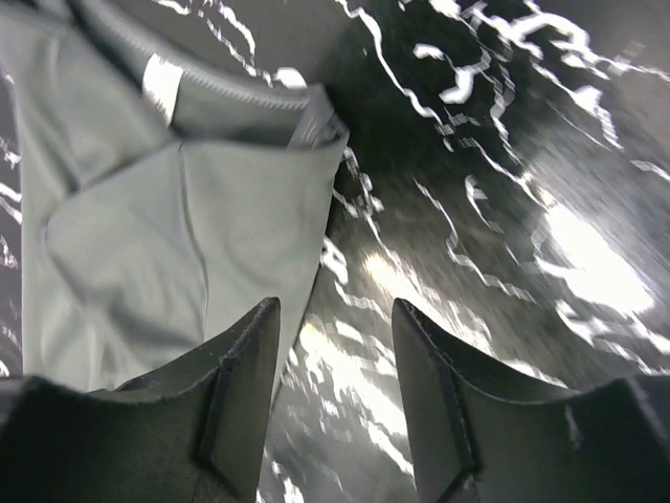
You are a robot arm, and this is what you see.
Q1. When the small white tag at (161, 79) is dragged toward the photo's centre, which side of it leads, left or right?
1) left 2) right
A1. 2)

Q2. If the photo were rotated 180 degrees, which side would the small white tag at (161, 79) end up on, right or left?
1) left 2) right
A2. 2)

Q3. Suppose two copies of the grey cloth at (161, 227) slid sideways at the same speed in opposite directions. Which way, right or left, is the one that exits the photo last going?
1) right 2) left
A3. 1)

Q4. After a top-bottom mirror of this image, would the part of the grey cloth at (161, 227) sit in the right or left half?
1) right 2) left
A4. 2)

